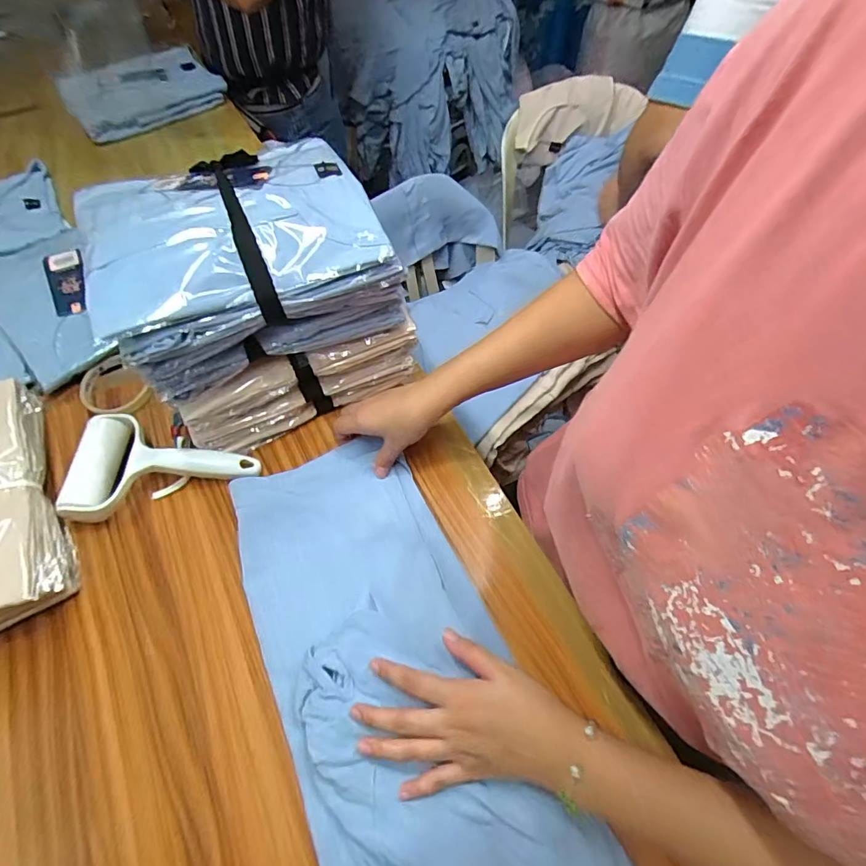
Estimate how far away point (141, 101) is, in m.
0.861
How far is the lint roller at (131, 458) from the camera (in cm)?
50.2
